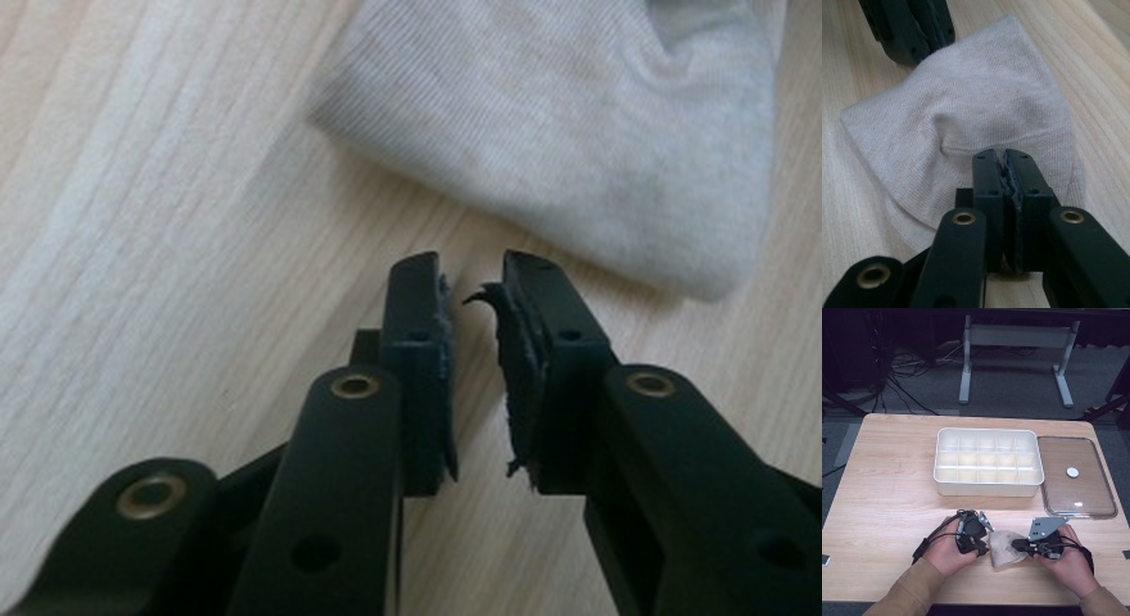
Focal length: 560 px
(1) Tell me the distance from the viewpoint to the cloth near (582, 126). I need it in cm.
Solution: about 10.3 cm
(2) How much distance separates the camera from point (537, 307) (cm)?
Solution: about 8.2 cm
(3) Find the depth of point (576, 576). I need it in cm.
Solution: about 10.9 cm
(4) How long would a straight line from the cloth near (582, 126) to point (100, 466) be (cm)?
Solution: about 10.8 cm
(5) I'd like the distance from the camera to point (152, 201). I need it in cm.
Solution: about 11.0 cm
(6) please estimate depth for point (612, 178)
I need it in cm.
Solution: about 10.4 cm
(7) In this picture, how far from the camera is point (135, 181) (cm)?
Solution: about 11.0 cm
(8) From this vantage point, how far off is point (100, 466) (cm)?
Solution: about 10.3 cm
